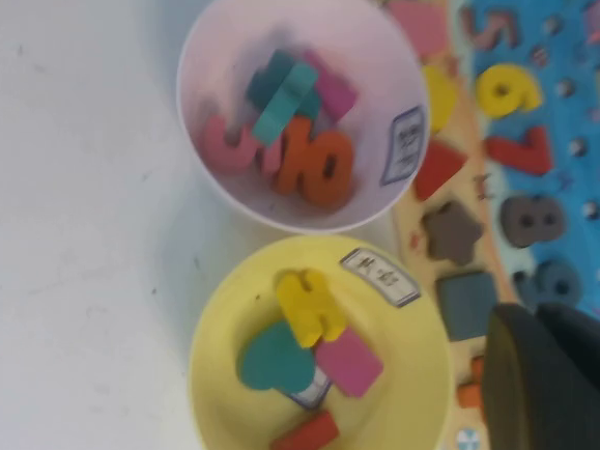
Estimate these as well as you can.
Operator: How far is the teal heart near x=273, y=359 from me, looking through this camera?
Robot: Estimated at 29.5 cm.
Operator: How far is the red bar near x=304, y=442 from me, looking through this camera?
Robot: Estimated at 29.4 cm.
Operator: How far is the surface at x=120, y=231 from me, looking through this camera?
Robot: Estimated at 29.6 cm.
Operator: How far is the pink rectangle near x=350, y=361 from me, looking through this camera?
Robot: Estimated at 30.9 cm.
Operator: How far is the white label near x=379, y=275 from me, looking through this camera?
Robot: Estimated at 30.0 cm.
Operator: How far is the surface at x=17, y=386 from me, looking through this camera?
Robot: Estimated at 27.2 cm.
